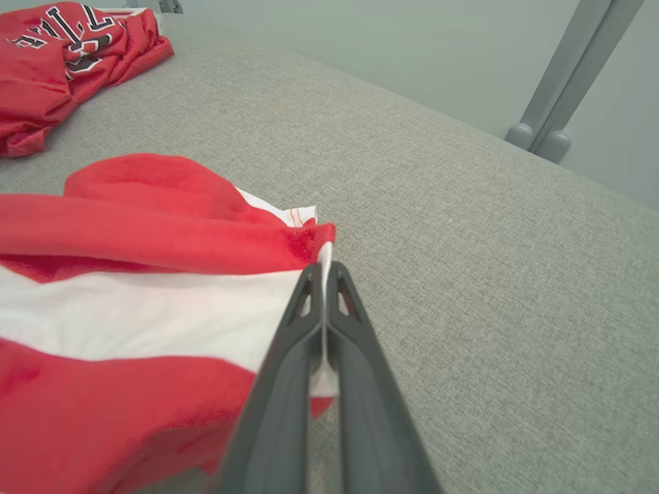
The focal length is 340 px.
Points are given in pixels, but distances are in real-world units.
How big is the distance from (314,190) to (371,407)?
191mm

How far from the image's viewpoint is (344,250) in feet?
0.680

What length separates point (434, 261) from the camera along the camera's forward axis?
207 millimetres

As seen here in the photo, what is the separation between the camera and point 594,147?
53.8 centimetres

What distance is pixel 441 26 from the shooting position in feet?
1.810

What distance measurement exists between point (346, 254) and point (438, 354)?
0.244 ft

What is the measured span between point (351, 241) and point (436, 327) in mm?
69

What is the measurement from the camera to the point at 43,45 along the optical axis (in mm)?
283

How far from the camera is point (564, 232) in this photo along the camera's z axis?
0.768ft

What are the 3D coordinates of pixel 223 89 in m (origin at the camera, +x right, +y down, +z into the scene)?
(-0.104, -0.154, 0.323)

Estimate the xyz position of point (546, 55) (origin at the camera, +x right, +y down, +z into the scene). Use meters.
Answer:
(0.315, -0.277, 0.492)

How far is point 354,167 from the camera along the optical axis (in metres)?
0.258

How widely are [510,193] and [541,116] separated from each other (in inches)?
15.50

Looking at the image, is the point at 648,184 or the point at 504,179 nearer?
the point at 504,179

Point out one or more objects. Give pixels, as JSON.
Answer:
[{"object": "garment", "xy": [44, 357]}]

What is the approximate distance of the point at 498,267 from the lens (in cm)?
20.8

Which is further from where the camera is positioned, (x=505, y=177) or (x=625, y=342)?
(x=505, y=177)

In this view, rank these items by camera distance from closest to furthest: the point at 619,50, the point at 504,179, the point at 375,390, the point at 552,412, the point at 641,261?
the point at 375,390, the point at 552,412, the point at 641,261, the point at 504,179, the point at 619,50
